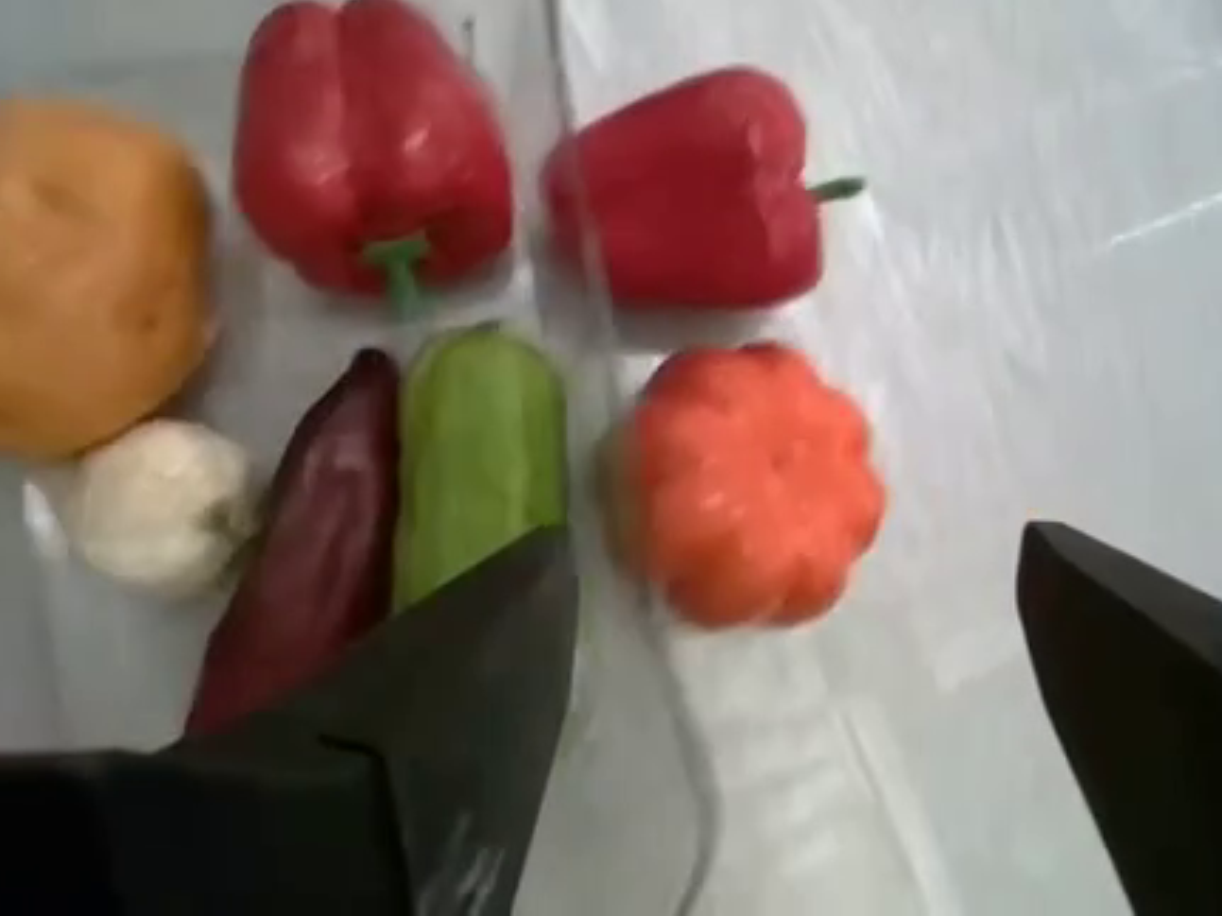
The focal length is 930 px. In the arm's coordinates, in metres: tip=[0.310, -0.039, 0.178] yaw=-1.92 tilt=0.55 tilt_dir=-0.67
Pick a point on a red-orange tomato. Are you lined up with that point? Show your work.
Red-orange tomato: pixel (747, 486)
Spot straight below the gripper: (646, 566)
Offset right in the picture ≈ 0.023 m
Offset up in the picture ≈ 0.020 m
Picture right, in the arm's axes = (cos(yaw), sin(yaw)) = (cos(-1.92), sin(-1.92)) = (-0.342, -0.940)
Picture up, in the arm's axes = (-sin(yaw), cos(yaw)) = (0.940, -0.342)
Move = offset right × picture right + offset up × picture up = 0.023 × (-0.342, -0.940) + 0.020 × (0.940, -0.342) = (0.011, -0.028) m
Target = tip + move = (0.310, -0.039) + (0.011, -0.028) = (0.321, -0.067) m
Distance to move = √(0.011² + (-0.028)²) = 0.030 m
Lined up (within 0.02 m)? 0.030 ≥ 0.02, so no
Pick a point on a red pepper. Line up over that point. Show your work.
Red pepper: pixel (364, 137)
Spot straight below the gripper: (646, 566)
Offset right in the picture ≈ -0.073 m
Offset up in the picture ≈ 0.102 m
Picture right, in the arm's axes = (cos(yaw), sin(yaw)) = (cos(-1.92), sin(-1.92)) = (-0.342, -0.940)
Picture up, in the arm's axes = (-sin(yaw), cos(yaw)) = (0.940, -0.342)
Move = offset right × picture right + offset up × picture up = -0.073 × (-0.342, -0.940) + 0.102 × (0.940, -0.342) = (0.121, 0.034) m
Target = tip + move = (0.310, -0.039) + (0.121, 0.034) = (0.431, -0.005) m
Distance to move = √(0.121² + 0.034²) = 0.126 m
Lined up before moving (within 0.02 m)? 0.126 ≥ 0.02, so no
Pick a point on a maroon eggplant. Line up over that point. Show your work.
Maroon eggplant: pixel (307, 554)
Spot straight below the gripper: (646, 566)
Offset right in the picture ≈ -0.085 m
Offset up in the picture ≈ 0.003 m
Picture right, in the arm's axes = (cos(yaw), sin(yaw)) = (cos(-1.92), sin(-1.92)) = (-0.342, -0.940)
Picture up, in the arm's axes = (-sin(yaw), cos(yaw)) = (0.940, -0.342)
Move = offset right × picture right + offset up × picture up = -0.085 × (-0.342, -0.940) + 0.003 × (0.940, -0.342) = (0.032, 0.079) m
Target = tip + move = (0.310, -0.039) + (0.032, 0.079) = (0.342, 0.040) m
Distance to move = √(0.032² + 0.079²) = 0.085 m
Lined up before moving (within 0.02 m)? 0.085 ≥ 0.02, so no
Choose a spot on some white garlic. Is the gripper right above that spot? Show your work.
White garlic: pixel (154, 503)
Spot straight below the gripper: (646, 566)
Offset right in the picture ≈ -0.121 m
Offset up in the picture ≈ 0.014 m
Picture right, in the arm's axes = (cos(yaw), sin(yaw)) = (cos(-1.92), sin(-1.92)) = (-0.342, -0.940)
Picture up, in the arm's axes = (-sin(yaw), cos(yaw)) = (0.940, -0.342)
Move = offset right × picture right + offset up × picture up = -0.121 × (-0.342, -0.940) + 0.014 × (0.940, -0.342) = (0.055, 0.109) m
Target = tip + move = (0.310, -0.039) + (0.055, 0.109) = (0.365, 0.070) m
Distance to move = √(0.055² + 0.109²) = 0.122 m
Lined up (within 0.02 m)? 0.122 ≥ 0.02, so no
